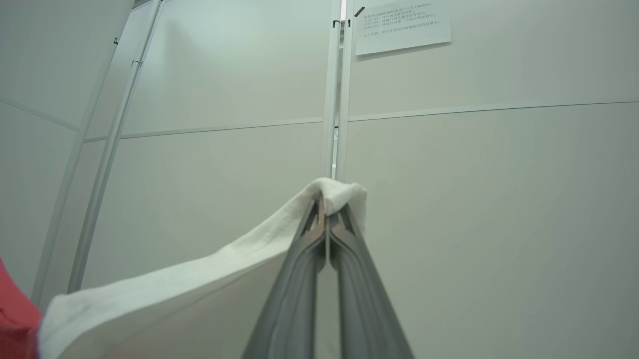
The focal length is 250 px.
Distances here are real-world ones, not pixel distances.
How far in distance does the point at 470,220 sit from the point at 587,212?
0.697 feet

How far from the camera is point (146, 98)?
0.944 m

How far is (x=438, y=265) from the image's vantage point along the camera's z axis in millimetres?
525

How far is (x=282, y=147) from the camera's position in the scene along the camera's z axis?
71.9cm

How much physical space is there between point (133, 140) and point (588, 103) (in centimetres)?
134.4

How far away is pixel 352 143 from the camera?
0.652m

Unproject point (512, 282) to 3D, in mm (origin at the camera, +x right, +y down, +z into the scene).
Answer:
(382, 204, 475)

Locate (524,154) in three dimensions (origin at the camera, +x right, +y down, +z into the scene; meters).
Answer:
(0.445, -0.053, 0.524)

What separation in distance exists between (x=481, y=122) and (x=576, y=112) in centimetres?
18.6

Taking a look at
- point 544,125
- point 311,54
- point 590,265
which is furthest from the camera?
point 311,54

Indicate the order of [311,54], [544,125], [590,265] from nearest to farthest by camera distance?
[590,265], [544,125], [311,54]

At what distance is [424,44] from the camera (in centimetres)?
65.0

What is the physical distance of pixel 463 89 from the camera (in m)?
0.595

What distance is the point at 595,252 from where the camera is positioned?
44.0 cm

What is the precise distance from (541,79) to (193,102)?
3.305 feet

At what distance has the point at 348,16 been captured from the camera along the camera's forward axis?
751mm

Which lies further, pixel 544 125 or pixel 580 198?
pixel 544 125

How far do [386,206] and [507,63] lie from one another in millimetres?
451

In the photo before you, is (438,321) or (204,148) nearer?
(438,321)

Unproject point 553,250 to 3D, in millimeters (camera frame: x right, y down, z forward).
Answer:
(458, 138, 465)

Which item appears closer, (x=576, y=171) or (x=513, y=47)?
(x=576, y=171)

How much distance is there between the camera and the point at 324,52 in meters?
0.753

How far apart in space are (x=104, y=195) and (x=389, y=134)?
3.356 feet
